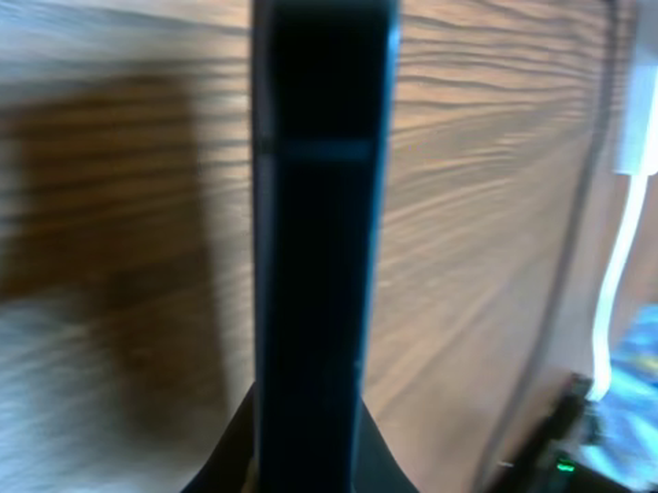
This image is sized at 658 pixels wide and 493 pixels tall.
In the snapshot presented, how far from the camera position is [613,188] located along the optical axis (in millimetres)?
448

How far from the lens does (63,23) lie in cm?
9.0

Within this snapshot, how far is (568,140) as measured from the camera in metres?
0.328

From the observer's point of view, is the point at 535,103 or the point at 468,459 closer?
the point at 535,103

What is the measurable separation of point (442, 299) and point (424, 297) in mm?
19

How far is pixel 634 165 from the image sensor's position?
43.0 centimetres

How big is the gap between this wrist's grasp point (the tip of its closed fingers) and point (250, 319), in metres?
0.057

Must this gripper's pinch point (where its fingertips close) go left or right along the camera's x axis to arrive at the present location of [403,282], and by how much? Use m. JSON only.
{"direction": "right", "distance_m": 0.045}

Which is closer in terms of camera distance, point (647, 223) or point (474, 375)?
point (474, 375)

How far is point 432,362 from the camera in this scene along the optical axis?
25.7 cm

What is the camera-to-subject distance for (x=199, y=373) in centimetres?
13.8

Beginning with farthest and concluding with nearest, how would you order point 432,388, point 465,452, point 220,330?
point 465,452 > point 432,388 > point 220,330

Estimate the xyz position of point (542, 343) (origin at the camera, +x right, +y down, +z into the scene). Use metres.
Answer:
(0.184, 0.084, 0.404)

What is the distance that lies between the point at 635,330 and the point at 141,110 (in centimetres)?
100.8

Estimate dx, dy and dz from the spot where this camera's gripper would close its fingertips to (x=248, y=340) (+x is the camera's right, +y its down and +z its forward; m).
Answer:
(-0.017, -0.002, 0.056)

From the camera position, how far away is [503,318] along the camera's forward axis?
1.059 feet

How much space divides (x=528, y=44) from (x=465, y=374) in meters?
0.198

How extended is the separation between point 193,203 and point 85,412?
6.4cm

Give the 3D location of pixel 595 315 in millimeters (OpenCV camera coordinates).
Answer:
(300, 78, 531)

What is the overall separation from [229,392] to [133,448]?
0.114 feet

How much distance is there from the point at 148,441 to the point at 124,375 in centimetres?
2.6

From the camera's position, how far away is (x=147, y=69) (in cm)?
10.5

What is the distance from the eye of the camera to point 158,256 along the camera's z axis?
0.389ft

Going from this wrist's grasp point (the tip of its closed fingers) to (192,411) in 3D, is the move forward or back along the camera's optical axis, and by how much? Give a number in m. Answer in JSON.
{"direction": "forward", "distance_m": 0.045}

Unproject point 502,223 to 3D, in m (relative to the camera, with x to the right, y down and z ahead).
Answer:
(0.104, -0.014, 0.281)

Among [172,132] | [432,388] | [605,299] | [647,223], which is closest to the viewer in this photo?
[172,132]

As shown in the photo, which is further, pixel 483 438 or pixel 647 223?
pixel 647 223
